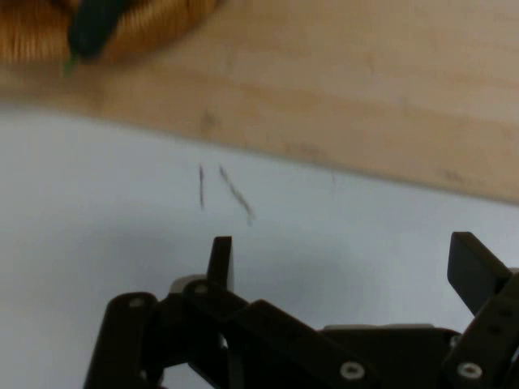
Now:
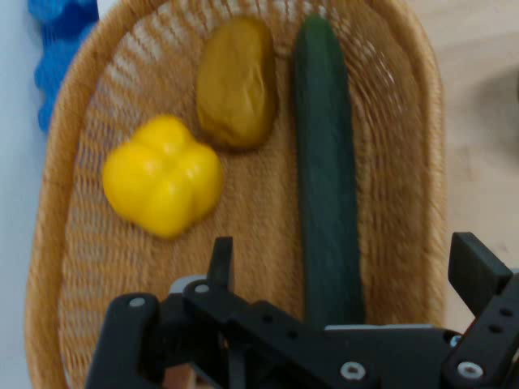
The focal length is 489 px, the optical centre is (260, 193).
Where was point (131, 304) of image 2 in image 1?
on the gripper
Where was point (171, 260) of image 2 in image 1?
out of view
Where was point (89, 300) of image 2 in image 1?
out of view
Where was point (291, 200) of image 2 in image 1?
out of view
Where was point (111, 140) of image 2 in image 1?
out of view
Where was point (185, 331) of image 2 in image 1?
moved
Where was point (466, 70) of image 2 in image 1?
out of view
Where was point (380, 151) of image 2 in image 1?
out of view
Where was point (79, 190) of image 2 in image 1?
out of view
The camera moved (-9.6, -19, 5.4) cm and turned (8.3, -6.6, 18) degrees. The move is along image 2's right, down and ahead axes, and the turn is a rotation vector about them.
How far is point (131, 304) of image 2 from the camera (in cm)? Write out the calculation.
Match in image 1: it moves with the camera, so can't triangulate
Depth by eye ≈ 12.7 cm
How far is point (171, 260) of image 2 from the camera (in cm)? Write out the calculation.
Match in image 1: out of view, so can't triangulate
Depth by eye ≈ 38.5 cm
